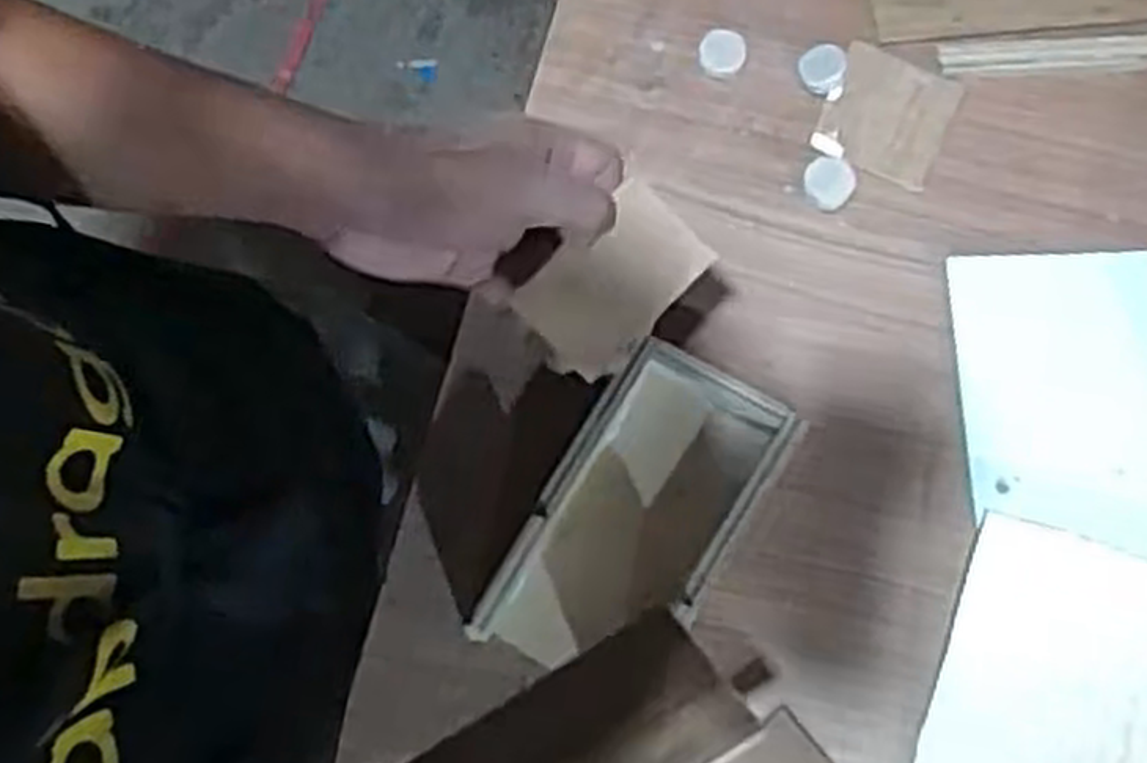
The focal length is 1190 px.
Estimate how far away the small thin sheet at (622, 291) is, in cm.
50.5
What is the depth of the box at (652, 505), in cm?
63.5
